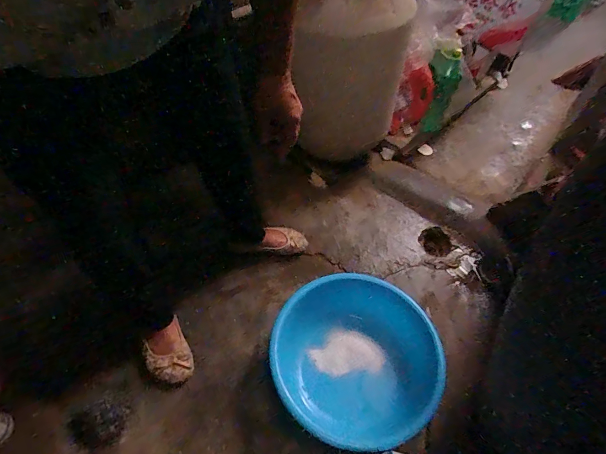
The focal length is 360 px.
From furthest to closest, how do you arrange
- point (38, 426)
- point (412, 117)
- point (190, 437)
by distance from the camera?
point (412, 117)
point (190, 437)
point (38, 426)

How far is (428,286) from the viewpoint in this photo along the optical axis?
1048 millimetres

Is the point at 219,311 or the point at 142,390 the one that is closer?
the point at 142,390

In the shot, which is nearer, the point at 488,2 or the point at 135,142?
the point at 135,142

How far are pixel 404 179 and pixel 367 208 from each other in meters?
0.213

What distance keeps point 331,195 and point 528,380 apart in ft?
2.425

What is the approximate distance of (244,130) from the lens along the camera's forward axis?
102.5 centimetres

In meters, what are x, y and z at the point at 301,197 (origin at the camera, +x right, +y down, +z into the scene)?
(-0.004, -0.101, 1.185)

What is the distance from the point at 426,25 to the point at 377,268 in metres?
0.833

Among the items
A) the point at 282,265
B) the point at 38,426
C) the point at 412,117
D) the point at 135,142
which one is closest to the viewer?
the point at 38,426

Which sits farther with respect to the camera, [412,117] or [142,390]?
[412,117]

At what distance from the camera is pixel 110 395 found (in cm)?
77.0

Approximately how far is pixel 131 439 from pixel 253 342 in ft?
1.041

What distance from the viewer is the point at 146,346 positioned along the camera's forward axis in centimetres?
83.2

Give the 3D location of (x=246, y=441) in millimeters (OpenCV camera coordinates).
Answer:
(-122, 470, 810)

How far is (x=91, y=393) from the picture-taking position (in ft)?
2.482

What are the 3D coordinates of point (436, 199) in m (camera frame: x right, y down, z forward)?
(0.500, -0.102, 1.302)

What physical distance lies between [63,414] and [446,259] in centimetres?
99.4

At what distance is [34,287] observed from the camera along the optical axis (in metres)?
0.757

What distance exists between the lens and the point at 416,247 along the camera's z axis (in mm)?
1105

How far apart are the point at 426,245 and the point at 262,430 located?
69.6 centimetres

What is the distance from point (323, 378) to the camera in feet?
2.820

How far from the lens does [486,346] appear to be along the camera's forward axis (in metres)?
0.925
